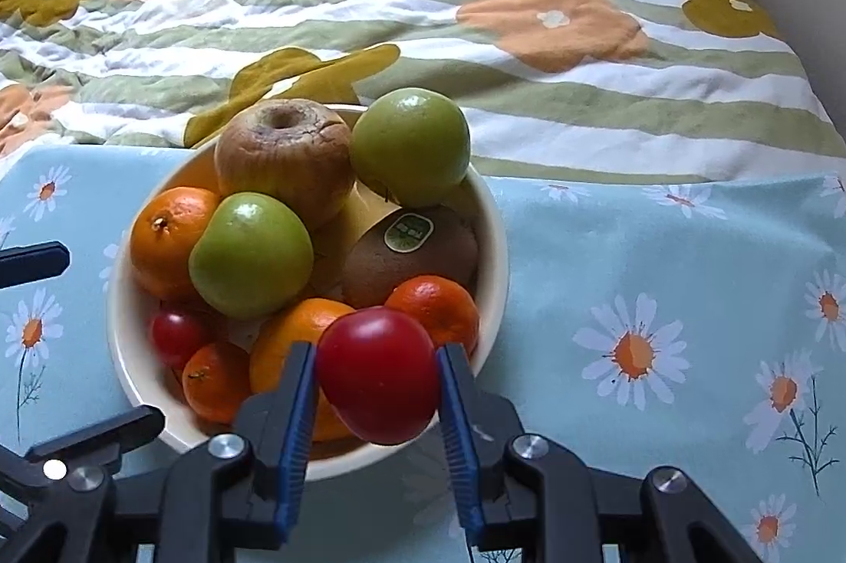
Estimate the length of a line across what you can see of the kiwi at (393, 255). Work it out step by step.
True size ≈ 5.9 cm
Edges: (343, 265), (475, 240)
Apparent size = sqrt((475 - 343)^2 + (265 - 240)^2) = 134 px
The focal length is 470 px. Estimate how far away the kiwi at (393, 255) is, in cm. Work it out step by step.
Depth = focal length * true size / apparent size = 470 * 5.9 / 134 = 20.7 cm
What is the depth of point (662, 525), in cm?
5.5
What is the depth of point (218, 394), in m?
0.185
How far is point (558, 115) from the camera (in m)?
0.523
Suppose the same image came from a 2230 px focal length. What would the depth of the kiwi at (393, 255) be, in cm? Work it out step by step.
Depth = focal length * true size / apparent size = 2230 * 5.9 / 134 = 98.2 cm
